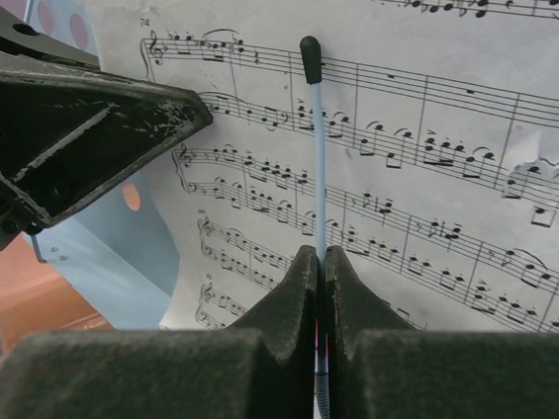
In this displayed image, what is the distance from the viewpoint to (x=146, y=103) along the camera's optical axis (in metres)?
0.167

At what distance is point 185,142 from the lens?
7.76 inches

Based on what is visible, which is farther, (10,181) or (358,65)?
(10,181)

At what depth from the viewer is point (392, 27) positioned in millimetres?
125

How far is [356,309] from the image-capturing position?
88 millimetres

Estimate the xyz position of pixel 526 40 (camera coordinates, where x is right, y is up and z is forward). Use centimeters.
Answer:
(6.3, 4.3, 10.3)

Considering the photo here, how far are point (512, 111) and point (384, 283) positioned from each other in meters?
0.076

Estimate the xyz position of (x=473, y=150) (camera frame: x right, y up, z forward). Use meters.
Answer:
(0.056, 0.017, 0.120)

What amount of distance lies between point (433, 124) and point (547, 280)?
2.21 inches

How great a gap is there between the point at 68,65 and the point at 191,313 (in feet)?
0.451

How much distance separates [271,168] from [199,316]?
0.108m

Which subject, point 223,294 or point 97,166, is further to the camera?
point 223,294

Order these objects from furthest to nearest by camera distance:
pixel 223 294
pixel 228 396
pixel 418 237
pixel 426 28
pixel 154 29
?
pixel 223 294
pixel 154 29
pixel 418 237
pixel 426 28
pixel 228 396

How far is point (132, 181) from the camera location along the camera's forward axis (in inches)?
10.22

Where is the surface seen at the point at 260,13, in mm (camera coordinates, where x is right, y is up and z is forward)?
(-6, 68, 151)

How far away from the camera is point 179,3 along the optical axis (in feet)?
0.541

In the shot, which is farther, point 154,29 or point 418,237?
point 154,29

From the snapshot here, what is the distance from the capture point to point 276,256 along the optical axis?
18.8cm

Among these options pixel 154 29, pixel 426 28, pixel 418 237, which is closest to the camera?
pixel 426 28

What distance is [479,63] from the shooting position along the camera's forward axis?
0.112 meters

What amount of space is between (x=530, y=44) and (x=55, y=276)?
2.332 feet

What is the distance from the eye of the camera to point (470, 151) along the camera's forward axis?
0.120 metres

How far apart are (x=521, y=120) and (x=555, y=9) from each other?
27 mm
